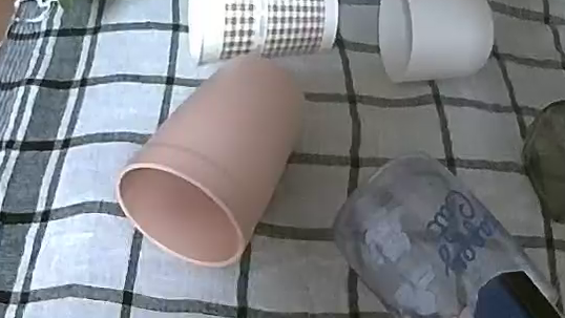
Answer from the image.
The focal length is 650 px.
**Question:** Which sideways nudge to the pink cup seen at column 213, row 160 is the risky one with the white cup seen at column 434, row 34 nearby, left or right from the camera's view?
(a) left (b) right
**Answer:** (b) right

**Question:** If columns are counted from the image's left edge, is the white cup seen at column 434, row 34's column number minus the checked paper cup seen at column 260, row 13's negative or positive?
(a) positive (b) negative
**Answer:** (a) positive

